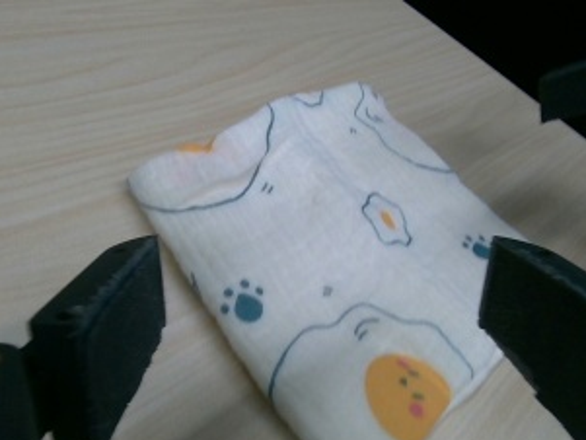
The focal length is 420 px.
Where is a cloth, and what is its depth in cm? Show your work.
Pixel: (318, 220)
Opposite edges: (251, 118), (456, 404)
Span in pixels = sqrt((456 - 251)^2 + (404 - 118)^2) = 352 px
Actual span ≈ 14.1 cm
Distance from the camera = focal length * actual span / span in pixels = 420 * 14.1 / 352 = 16.8 cm
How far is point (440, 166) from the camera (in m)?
0.224
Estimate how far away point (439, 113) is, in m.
0.290
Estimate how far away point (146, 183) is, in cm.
16.3
